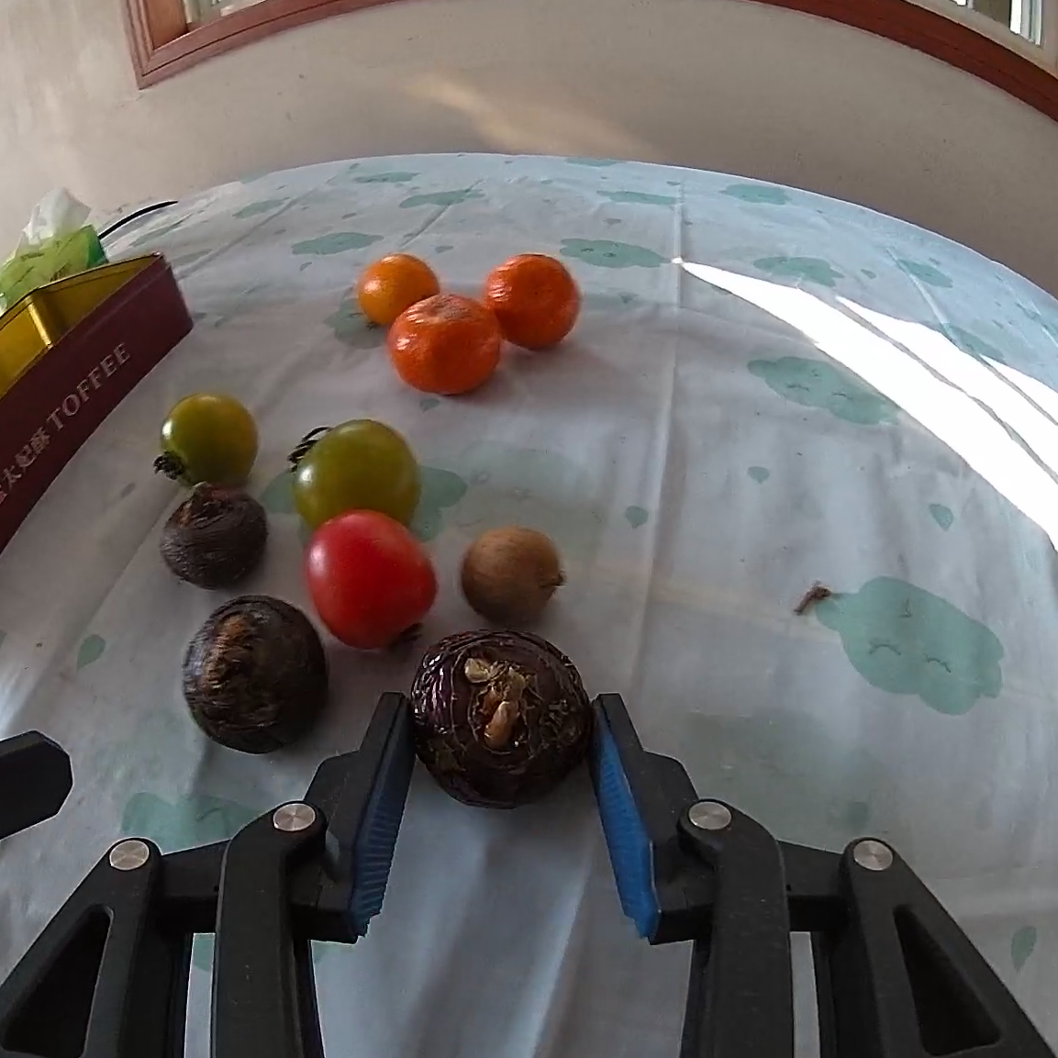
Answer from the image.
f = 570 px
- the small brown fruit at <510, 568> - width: 2.3 centimetres
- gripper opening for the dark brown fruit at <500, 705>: 3.7 centimetres
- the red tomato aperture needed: 2.9 centimetres
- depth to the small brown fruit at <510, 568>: 13.3 centimetres
